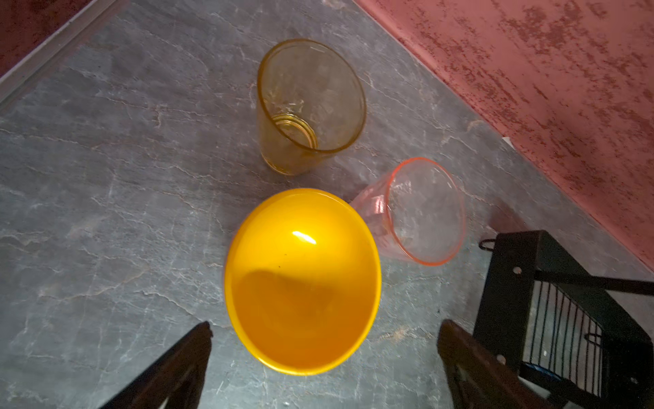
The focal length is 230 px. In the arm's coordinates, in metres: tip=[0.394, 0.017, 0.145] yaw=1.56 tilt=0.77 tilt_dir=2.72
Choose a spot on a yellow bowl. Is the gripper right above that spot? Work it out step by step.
Yellow bowl: pixel (303, 273)
Going straight down, the gripper lands at: (268, 293)
Gap right in the picture ≈ 0.025 m
Gap up in the picture ≈ 0.018 m
Picture right, in the arm's axes = (cos(yaw), sin(yaw)) = (cos(1.56), sin(1.56)) = (0.011, 1.000)
Picture up, in the arm's axes = (-sin(yaw), cos(yaw)) = (-1.000, 0.011)
Move = gap right × picture right + gap up × picture up = 0.025 × (0.011, 1.000) + 0.018 × (-1.000, 0.011) = (-0.018, 0.025) m
Target = tip + move = (0.394, 0.017) + (-0.018, 0.025) = (0.376, 0.042) m
Distance to move = √((-0.018)² + 0.025²) = 0.031 m
Lined up (within 0.02 m)? 0.031 ≥ 0.02, so no
